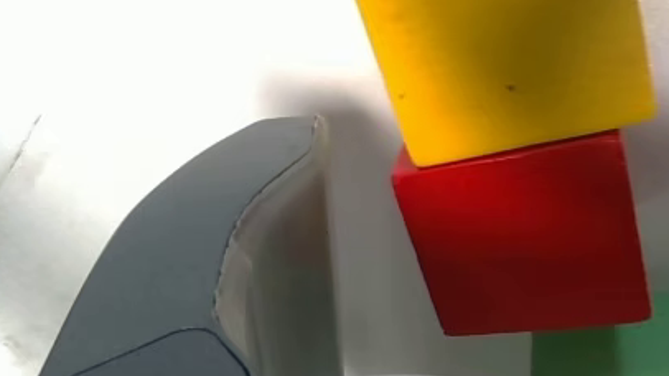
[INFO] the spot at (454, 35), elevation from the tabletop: 3.8 cm
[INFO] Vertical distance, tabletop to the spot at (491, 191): 3.9 cm
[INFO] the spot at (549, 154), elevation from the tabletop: 3.9 cm
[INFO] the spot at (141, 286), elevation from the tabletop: 8.5 cm
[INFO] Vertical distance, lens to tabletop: 14.1 cm
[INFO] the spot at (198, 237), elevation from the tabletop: 7.5 cm
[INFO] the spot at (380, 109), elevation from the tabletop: 0.0 cm
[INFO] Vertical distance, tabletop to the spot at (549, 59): 3.9 cm
